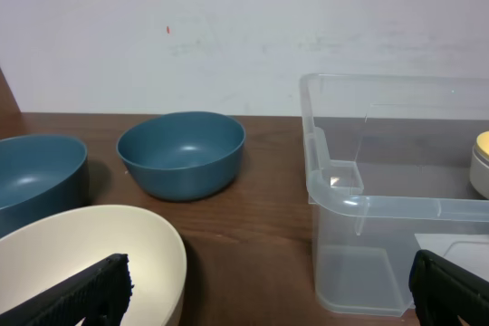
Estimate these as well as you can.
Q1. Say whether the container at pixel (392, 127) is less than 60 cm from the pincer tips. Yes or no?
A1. yes

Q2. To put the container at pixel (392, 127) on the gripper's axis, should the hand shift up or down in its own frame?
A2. down

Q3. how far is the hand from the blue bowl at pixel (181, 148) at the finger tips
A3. 40.0 cm

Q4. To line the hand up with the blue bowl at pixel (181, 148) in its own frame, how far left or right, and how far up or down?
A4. left: 13.3 cm; down: 11.3 cm

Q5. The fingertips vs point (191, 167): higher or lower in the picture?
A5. lower

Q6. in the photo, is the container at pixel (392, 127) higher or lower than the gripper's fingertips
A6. higher

